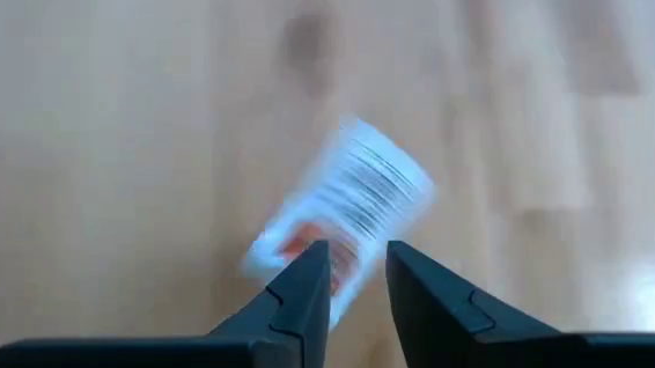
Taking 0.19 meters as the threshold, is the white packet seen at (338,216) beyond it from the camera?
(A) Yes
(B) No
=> (B)
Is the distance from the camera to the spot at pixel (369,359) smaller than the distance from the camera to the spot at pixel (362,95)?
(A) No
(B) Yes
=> (B)
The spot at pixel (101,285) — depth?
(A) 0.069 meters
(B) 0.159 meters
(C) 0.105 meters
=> (C)
